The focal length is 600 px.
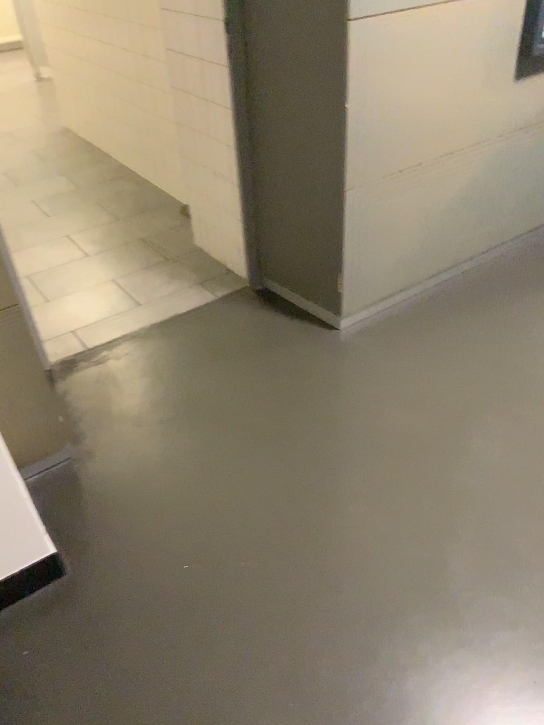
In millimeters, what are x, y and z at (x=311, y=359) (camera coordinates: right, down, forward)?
(153, 19, 2256)

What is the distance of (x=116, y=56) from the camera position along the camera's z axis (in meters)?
3.47

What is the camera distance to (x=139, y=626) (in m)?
1.45

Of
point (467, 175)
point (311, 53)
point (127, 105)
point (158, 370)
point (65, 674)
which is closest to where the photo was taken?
point (65, 674)

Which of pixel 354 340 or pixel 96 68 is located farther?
pixel 96 68

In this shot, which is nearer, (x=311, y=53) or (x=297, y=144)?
(x=311, y=53)

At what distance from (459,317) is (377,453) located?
844 millimetres

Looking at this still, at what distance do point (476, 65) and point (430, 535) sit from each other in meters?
1.60

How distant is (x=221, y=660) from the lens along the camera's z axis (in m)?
1.38

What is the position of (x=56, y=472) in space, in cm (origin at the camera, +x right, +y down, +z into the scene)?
(-66, 36, 185)

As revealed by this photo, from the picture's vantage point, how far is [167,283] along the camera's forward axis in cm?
275

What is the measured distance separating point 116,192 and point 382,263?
2020 mm

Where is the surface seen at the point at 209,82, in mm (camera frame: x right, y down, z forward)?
(-236, -1054, 2330)

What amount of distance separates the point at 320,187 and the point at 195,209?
0.98 meters

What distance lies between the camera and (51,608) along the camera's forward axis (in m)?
1.51

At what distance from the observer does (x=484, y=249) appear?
2740 mm

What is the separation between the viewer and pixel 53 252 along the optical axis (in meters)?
3.07

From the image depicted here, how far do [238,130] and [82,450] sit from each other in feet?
4.27

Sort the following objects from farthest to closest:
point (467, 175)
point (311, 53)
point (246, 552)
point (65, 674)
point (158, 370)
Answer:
point (467, 175)
point (158, 370)
point (311, 53)
point (246, 552)
point (65, 674)

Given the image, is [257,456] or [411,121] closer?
[257,456]

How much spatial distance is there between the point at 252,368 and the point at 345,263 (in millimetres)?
516

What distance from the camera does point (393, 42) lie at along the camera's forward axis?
73.1 inches

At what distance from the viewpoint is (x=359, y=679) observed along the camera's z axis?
1331mm
